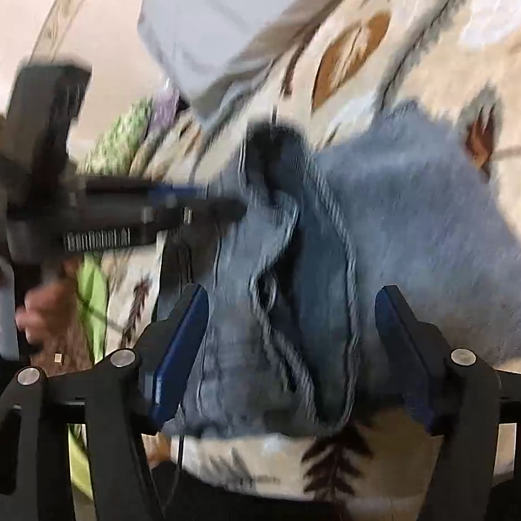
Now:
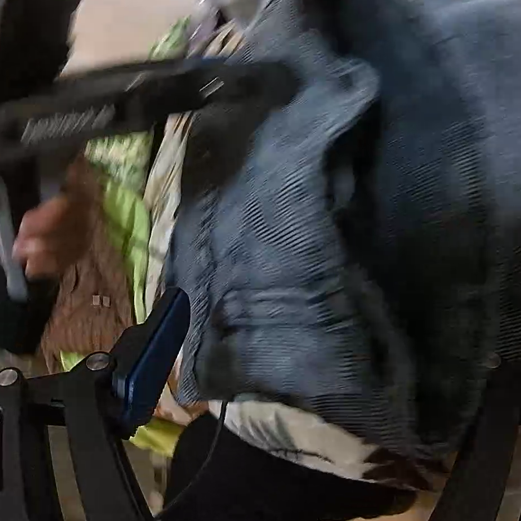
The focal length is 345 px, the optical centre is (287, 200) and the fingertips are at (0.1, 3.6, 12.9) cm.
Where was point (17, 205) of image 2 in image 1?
[20, 283]
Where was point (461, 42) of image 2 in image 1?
[359, 190]
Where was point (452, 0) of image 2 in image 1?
[360, 156]
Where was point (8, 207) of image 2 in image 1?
[13, 283]
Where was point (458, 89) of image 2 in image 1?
[340, 236]
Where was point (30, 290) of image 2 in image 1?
[21, 352]
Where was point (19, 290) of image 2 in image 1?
[12, 352]
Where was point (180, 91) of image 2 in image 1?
[170, 218]
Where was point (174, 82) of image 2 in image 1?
[167, 212]
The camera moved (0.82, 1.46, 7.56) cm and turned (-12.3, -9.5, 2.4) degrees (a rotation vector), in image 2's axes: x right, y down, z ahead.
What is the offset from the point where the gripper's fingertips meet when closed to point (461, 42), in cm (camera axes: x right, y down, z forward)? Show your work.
In image 1: (359, 190)
Lens distortion: too large to triangulate
Depth ~ 11.6 cm
Right of the camera ~ 7.1 cm
Down from the camera ~ -6.4 cm
Offset = (right, down, depth) - fingertips = (7.1, -6.4, 11.6) - (0.1, 3.6, 12.9) = (7.0, -10.0, -1.3) cm
Between the fingers? no
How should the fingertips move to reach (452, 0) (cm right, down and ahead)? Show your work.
In image 1: (360, 156)
Lens distortion: too large to triangulate
Depth ~ 12.3 cm
Right of the camera ~ 7.5 cm
Down from the camera ~ -9.0 cm
Offset = (right, down, depth) - fingertips = (7.5, -9.0, 12.3) - (0.1, 3.6, 12.9) = (7.4, -12.6, -0.6) cm
Between the fingers? no
